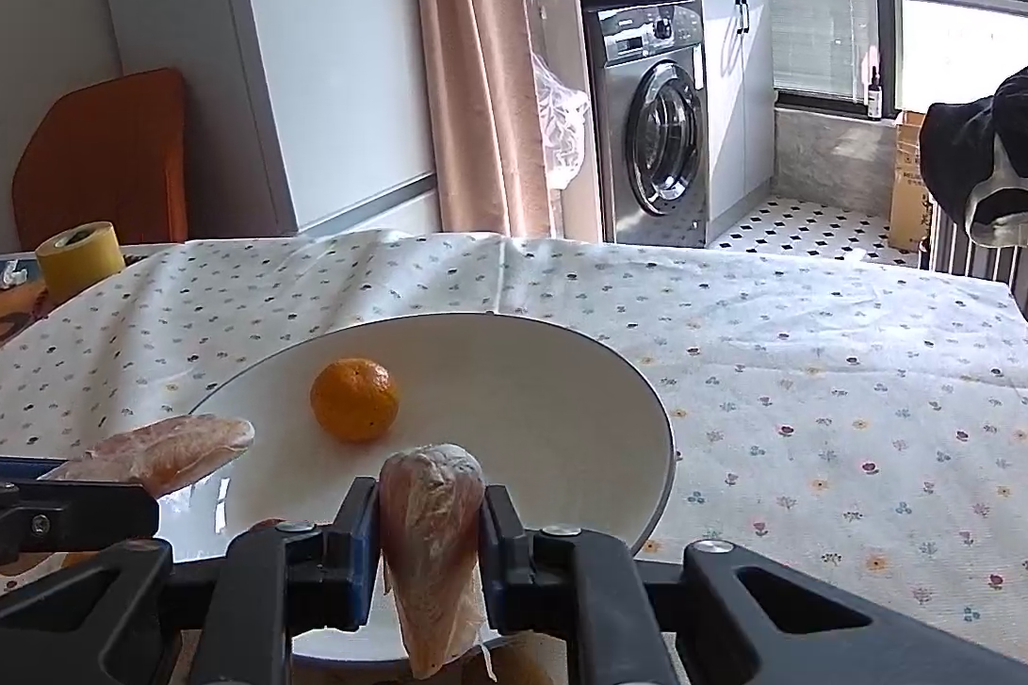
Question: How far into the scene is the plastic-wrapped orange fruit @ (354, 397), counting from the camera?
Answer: About 31.6 cm.

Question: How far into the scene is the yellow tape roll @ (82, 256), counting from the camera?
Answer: About 57.4 cm.

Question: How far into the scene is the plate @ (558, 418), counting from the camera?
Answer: About 30.2 cm.

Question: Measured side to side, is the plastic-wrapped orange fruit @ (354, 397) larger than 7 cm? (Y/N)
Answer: N.

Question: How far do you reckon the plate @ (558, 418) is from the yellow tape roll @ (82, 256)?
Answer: About 47.1 cm.

